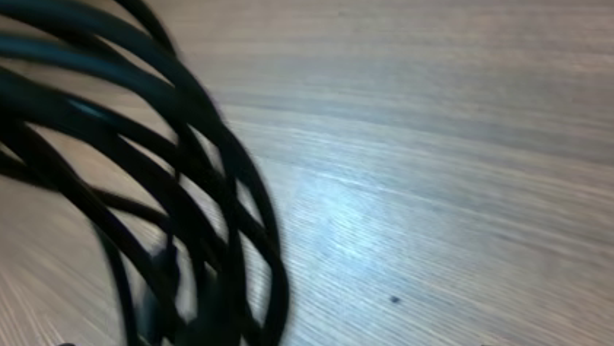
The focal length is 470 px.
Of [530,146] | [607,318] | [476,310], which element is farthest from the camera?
[530,146]

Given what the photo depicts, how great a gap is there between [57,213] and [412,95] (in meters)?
0.405

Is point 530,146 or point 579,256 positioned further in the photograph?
point 530,146

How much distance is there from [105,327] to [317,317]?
20.9 centimetres

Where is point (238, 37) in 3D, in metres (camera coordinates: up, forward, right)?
(0.133, 0.470, -0.068)

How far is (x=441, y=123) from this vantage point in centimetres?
30.8

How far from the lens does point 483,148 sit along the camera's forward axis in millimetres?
286

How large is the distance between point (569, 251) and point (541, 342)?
1.84 inches

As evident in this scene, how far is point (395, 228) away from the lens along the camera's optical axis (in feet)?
0.959

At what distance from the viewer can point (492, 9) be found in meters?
0.326

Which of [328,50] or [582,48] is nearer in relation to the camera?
[582,48]

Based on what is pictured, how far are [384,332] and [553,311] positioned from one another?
87 mm

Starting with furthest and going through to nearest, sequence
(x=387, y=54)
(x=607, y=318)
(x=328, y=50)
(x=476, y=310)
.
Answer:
1. (x=328, y=50)
2. (x=387, y=54)
3. (x=476, y=310)
4. (x=607, y=318)

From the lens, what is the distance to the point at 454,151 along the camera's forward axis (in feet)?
0.966

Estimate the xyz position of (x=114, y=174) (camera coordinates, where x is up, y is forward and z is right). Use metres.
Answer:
(-0.002, 0.481, -0.200)

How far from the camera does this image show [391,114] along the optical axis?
33.2 centimetres

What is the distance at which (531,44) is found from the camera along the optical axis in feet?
0.982

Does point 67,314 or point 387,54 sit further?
point 67,314

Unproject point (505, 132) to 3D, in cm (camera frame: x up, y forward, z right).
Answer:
(2.4, 28.3, 11.6)

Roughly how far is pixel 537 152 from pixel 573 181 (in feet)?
0.084

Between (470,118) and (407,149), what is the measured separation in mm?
42

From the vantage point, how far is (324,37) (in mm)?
402

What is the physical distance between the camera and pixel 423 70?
1.093 feet
